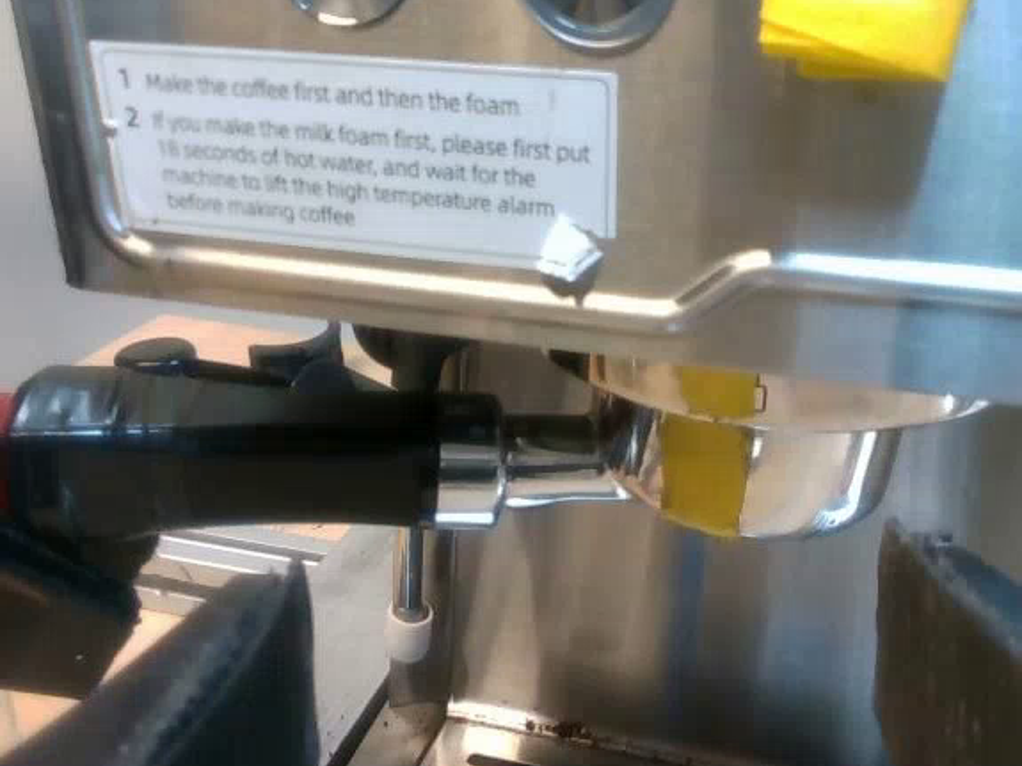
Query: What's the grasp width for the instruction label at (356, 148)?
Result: About 0.026 meters.
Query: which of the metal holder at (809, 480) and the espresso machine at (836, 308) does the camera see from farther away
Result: The metal holder.
